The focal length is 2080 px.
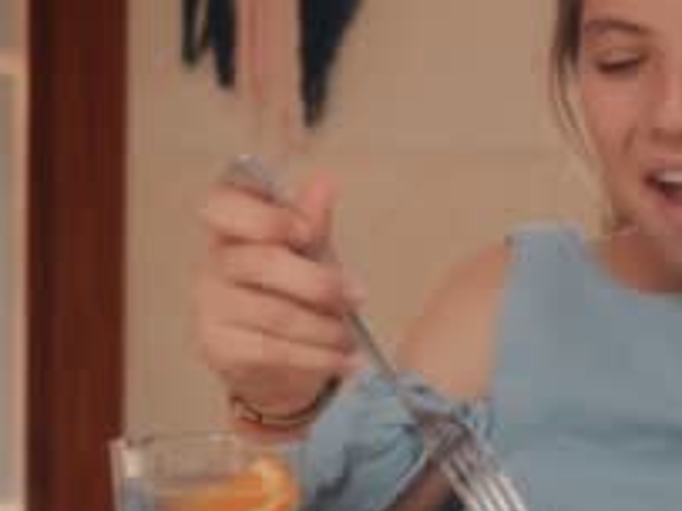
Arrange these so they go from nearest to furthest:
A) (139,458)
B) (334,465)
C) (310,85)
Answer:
(139,458)
(334,465)
(310,85)

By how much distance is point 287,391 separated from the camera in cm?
133

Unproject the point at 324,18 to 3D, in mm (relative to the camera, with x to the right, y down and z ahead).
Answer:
(-23, -330, 2904)

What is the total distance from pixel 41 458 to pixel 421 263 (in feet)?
2.22

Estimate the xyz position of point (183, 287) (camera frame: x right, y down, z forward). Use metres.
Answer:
(-0.23, 0.05, 3.00)

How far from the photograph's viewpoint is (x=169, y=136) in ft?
9.89

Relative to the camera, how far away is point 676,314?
5.50 feet

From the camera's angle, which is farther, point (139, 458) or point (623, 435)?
point (623, 435)

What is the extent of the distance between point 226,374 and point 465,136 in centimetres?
156

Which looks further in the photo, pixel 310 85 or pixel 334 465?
pixel 310 85

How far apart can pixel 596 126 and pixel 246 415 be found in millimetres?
425

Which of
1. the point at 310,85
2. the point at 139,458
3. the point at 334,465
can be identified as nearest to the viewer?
the point at 139,458

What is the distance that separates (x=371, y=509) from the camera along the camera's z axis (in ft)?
4.81

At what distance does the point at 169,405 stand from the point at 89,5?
60 cm

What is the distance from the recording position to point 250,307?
121 centimetres

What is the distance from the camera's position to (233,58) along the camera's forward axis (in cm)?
296

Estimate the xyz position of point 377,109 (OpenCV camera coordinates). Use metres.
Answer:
(0.05, -0.20, 2.88)

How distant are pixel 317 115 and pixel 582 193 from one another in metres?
0.41

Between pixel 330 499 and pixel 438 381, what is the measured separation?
0.31m

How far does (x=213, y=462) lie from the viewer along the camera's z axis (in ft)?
3.18

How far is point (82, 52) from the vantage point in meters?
3.05

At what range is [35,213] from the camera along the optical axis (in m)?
3.08

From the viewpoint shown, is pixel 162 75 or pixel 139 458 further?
pixel 162 75
